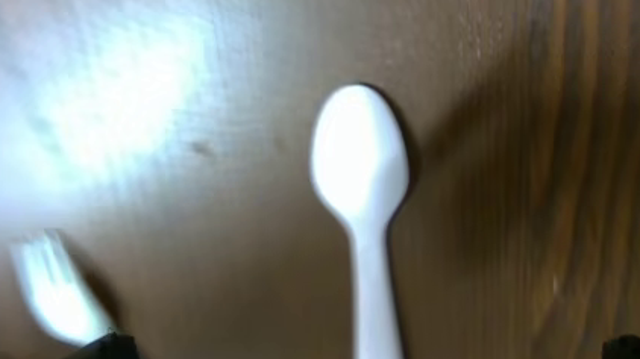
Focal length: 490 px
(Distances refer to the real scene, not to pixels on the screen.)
| Distance (pixel (614, 74), pixel (172, 296)) | 19.9 cm. |
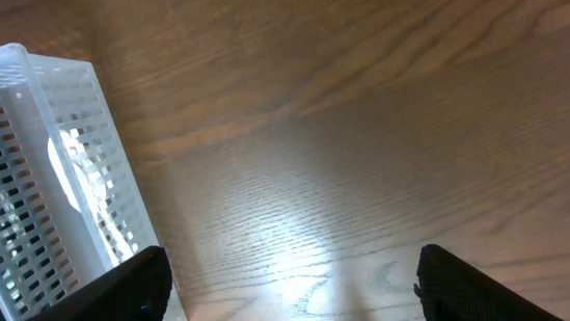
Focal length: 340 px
| Distance (pixel (480, 273), pixel (237, 216)) | 30.8 cm. |
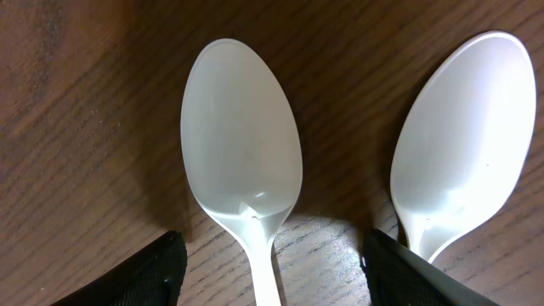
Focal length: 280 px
| Distance (pixel (122, 188), pixel (415, 143)) | 9.9 cm. |
